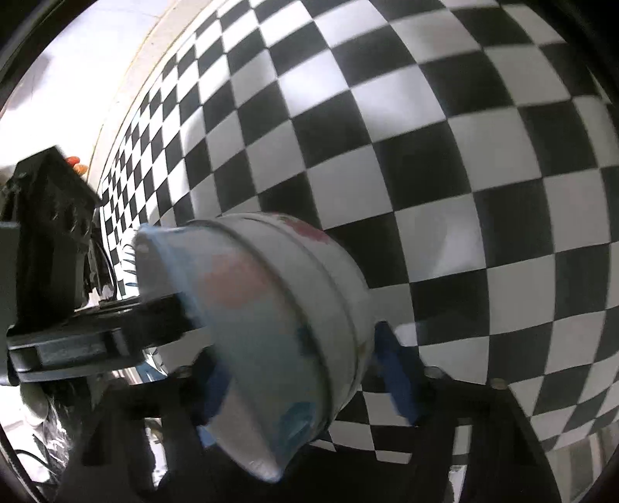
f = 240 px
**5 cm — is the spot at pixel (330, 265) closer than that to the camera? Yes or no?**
No.

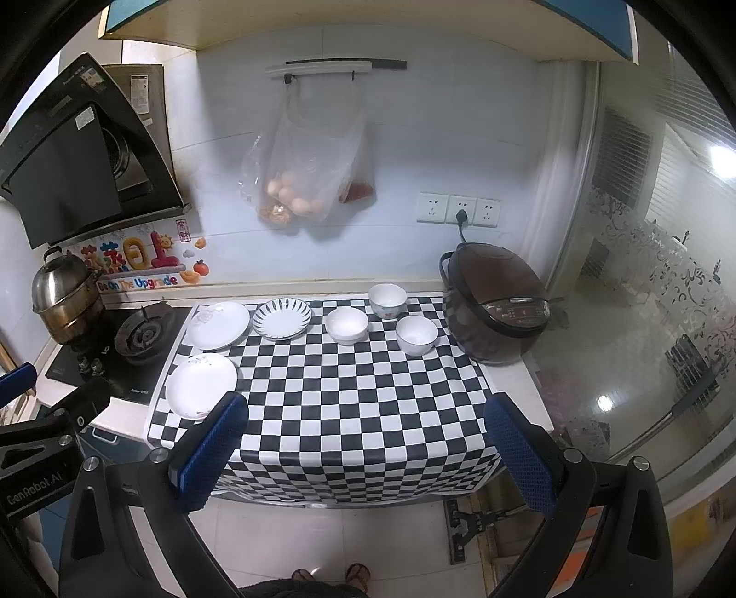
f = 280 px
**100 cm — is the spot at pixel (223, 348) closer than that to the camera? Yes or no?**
Yes.

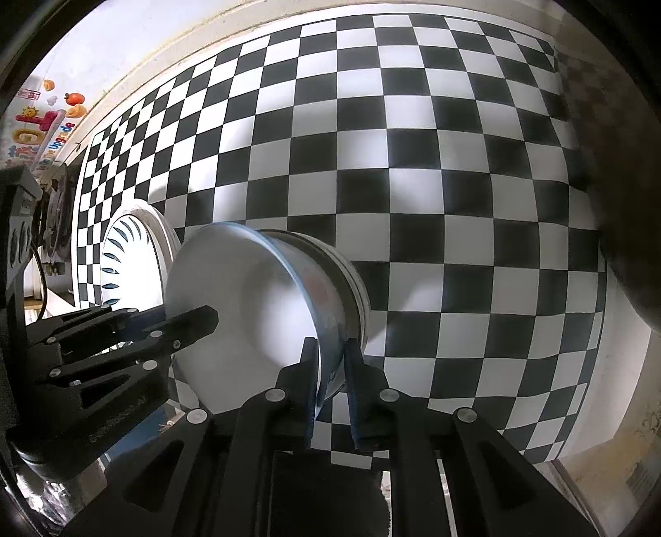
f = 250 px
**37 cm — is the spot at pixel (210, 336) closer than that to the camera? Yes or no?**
Yes.

